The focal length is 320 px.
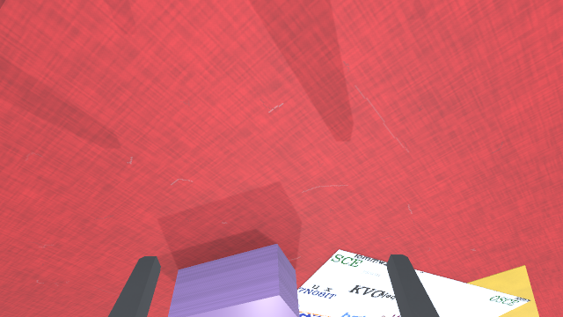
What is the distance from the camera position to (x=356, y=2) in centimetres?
11.8

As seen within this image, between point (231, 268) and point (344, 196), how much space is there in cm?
9.1

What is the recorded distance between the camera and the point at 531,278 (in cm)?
26.3

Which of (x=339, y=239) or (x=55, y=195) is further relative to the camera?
(x=339, y=239)

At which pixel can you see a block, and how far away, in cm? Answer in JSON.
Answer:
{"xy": [237, 287], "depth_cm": 20.1}

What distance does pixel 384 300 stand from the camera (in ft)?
0.90

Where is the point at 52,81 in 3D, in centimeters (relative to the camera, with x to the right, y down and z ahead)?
(-9.6, -3.2, 13.2)

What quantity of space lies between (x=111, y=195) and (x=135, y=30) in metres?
0.10

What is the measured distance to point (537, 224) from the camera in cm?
21.3

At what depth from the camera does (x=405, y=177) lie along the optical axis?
17.9 cm

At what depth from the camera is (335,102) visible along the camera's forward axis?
0.14m

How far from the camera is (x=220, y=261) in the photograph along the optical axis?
0.22 meters

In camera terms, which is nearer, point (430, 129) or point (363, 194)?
point (430, 129)

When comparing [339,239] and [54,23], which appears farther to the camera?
[339,239]

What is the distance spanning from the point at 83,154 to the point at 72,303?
0.17m

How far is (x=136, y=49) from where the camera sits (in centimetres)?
12.5

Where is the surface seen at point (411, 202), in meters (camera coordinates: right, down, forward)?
(0.080, 0.027, 0.193)

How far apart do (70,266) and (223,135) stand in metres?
0.16
